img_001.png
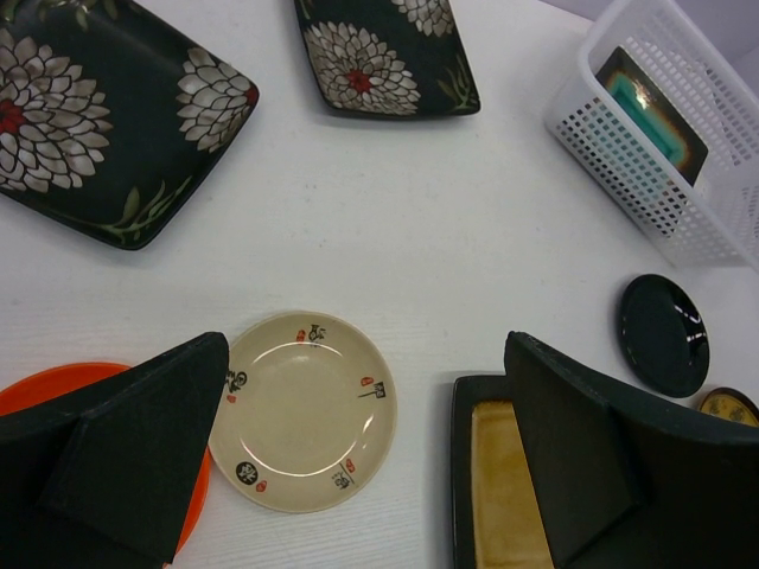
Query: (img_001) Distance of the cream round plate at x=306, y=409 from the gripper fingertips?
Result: approximately 24 cm
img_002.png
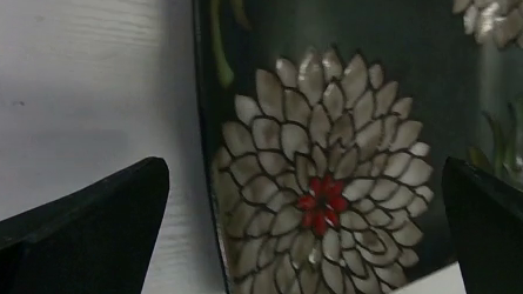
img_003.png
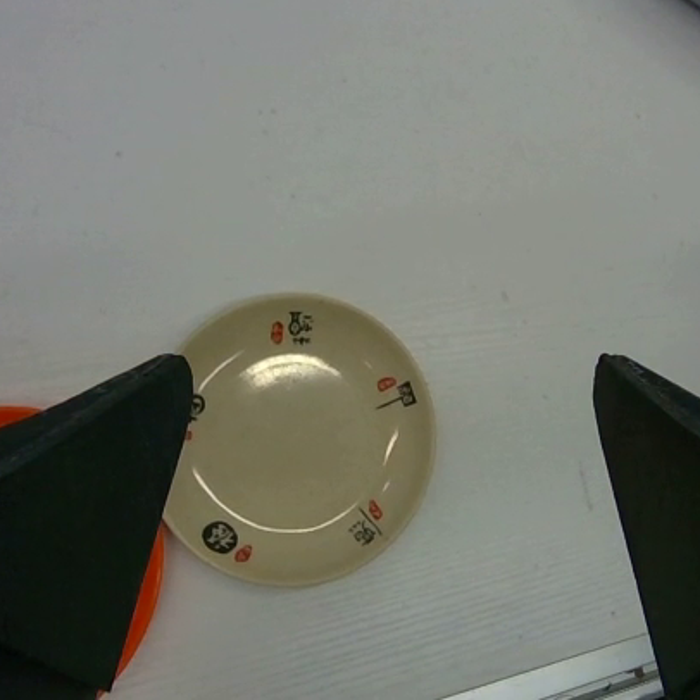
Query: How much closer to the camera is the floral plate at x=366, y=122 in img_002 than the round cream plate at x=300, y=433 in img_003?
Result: 15 cm
